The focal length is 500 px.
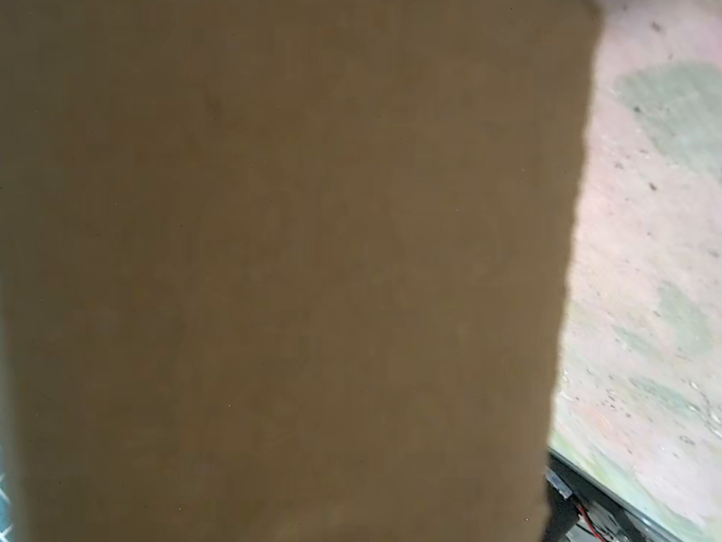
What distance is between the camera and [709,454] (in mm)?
238

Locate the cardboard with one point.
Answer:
(280,250)

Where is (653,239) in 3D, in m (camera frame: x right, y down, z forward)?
(0.088, -0.009, 0.163)

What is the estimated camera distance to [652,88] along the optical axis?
12.3cm

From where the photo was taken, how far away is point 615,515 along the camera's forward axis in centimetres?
45.0

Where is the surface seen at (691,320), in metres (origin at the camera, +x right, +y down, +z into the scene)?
(0.107, 0.015, 0.177)

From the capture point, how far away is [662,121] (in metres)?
0.128

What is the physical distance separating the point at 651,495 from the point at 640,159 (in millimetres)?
287

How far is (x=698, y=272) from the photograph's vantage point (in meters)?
0.157

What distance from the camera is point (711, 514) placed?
289 millimetres

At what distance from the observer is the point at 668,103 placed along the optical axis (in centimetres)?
12.2

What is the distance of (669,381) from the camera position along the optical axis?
0.221m
